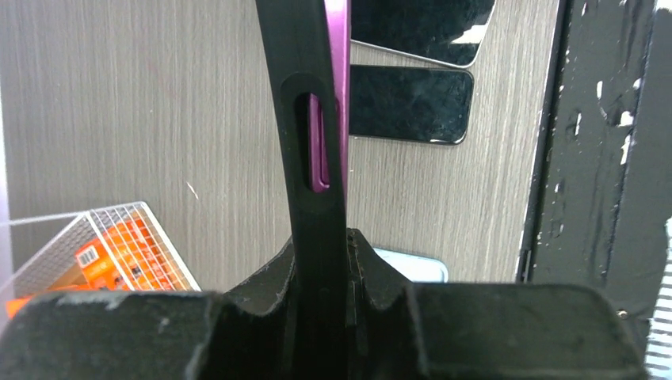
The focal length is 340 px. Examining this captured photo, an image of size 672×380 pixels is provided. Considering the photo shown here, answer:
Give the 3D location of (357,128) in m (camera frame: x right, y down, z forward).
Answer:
(0.022, -0.064, 0.354)

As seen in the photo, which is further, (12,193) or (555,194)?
(12,193)

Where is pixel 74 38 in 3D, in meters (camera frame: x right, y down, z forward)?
(-0.345, -0.201, 0.446)

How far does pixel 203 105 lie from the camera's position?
0.41 metres

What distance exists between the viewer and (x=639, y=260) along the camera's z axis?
0.993 ft

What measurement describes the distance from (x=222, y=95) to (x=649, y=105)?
41.5 centimetres

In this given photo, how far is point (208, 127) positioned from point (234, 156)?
0.160ft

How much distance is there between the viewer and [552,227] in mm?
321

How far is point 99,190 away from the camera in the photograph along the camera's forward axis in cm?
46.5

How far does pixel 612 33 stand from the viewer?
29.1 centimetres

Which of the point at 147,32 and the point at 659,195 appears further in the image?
the point at 147,32

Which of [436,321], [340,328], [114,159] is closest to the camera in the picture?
[436,321]

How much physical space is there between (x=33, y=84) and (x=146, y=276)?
327 millimetres

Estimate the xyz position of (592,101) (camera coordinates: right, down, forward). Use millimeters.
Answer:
(228, -79, 301)

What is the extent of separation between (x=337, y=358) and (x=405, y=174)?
0.29m

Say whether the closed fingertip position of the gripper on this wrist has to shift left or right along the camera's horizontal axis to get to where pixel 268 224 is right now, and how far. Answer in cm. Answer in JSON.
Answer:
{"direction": "left", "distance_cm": 7.6}

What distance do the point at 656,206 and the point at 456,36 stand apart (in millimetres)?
230

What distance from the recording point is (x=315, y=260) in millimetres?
72

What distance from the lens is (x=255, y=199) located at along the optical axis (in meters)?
0.40

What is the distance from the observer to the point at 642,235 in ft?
0.98

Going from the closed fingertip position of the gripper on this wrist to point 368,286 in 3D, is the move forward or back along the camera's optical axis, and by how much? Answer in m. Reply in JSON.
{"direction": "back", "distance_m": 0.067}

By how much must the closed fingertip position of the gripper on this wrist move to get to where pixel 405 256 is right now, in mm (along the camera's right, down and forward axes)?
(76, 50, 210)

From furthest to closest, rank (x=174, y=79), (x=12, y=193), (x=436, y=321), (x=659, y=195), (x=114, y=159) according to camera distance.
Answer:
(x=12, y=193) > (x=114, y=159) > (x=174, y=79) > (x=659, y=195) > (x=436, y=321)

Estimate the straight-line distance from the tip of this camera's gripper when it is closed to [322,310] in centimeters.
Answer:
7.4

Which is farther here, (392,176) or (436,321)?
(392,176)

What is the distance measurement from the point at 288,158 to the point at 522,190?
32.1cm

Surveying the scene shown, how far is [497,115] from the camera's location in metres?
0.32
